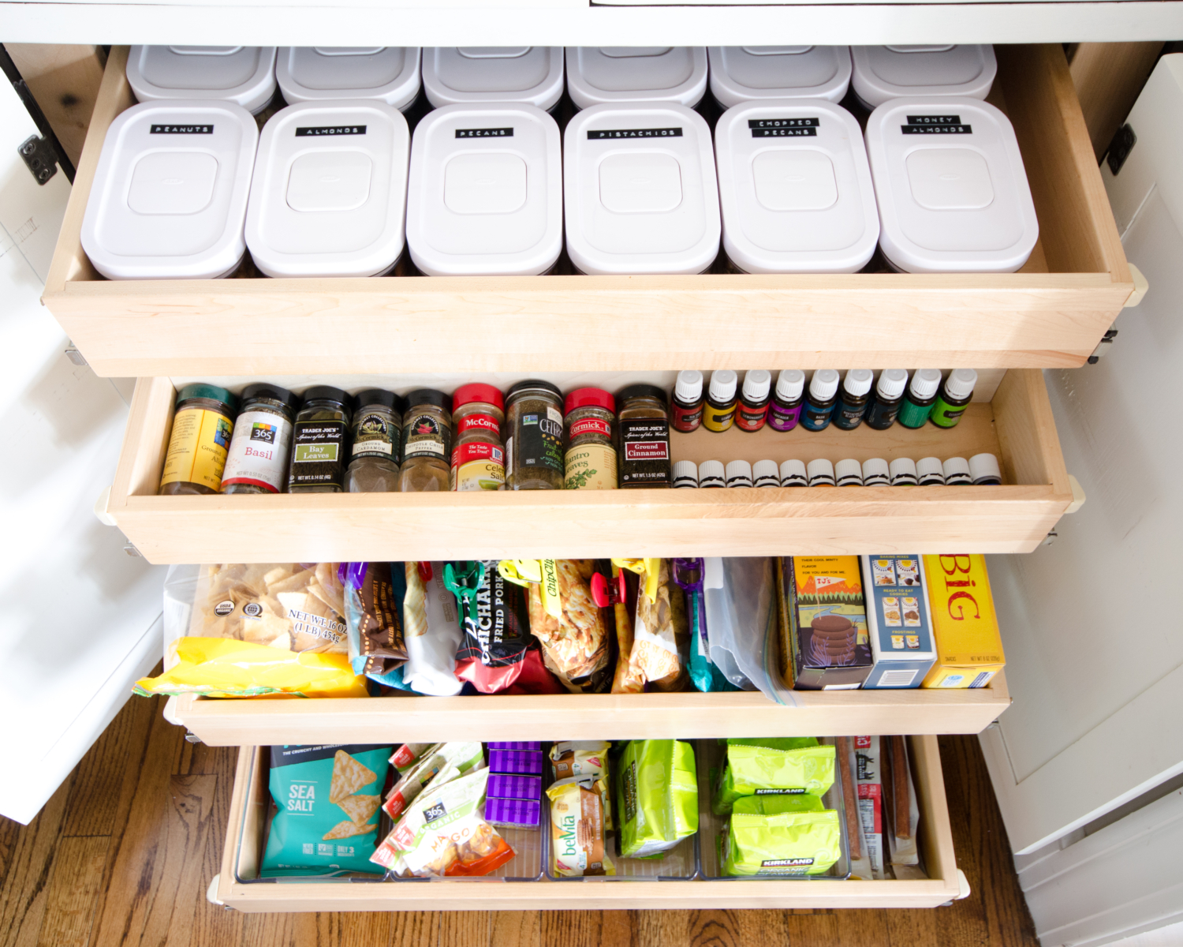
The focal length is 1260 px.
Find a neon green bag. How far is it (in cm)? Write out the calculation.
Position in the image: (655, 797)
Opposite edges: (646, 857), (665, 740)
Size in pixels = sqrt((665 - 646)^2 + (857 - 740)^2) = 119 px
Real size ≈ 10.3 cm
Depth = focal length * real size / size in pixels = 1260 * 10.3 / 119 = 109.1 cm
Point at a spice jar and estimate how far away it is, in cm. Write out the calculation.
Position in the image: (260, 442)
Opposite edges: (248, 492), (274, 385)
Size in pixels = sqrt((274 - 248)^2 + (492 - 385)^2) = 110 px
Real size ≈ 7.8 cm
Depth = focal length * real size / size in pixels = 1260 * 7.8 / 110 = 89.3 cm
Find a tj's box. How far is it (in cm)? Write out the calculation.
Position in the image: (962, 623)
Opposite edges: (956, 555), (969, 686)
Size in pixels = sqrt((969 - 956)^2 + (686 - 555)^2) = 132 px
Real size ≈ 10.0 cm
Depth = focal length * real size / size in pixels = 1260 * 10.0 / 132 = 95.5 cm
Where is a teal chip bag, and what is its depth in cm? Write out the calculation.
Position in the image: (324, 810)
Opposite edges: (296, 875), (352, 746)
Size in pixels = sqrt((352 - 296)^2 + (875 - 746)^2) = 141 px
Real size ≈ 12.8 cm
Depth = focal length * real size / size in pixels = 1260 * 12.8 / 141 = 114.4 cm
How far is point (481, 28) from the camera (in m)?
0.79
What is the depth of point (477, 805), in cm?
110.9
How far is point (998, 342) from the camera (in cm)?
81.3
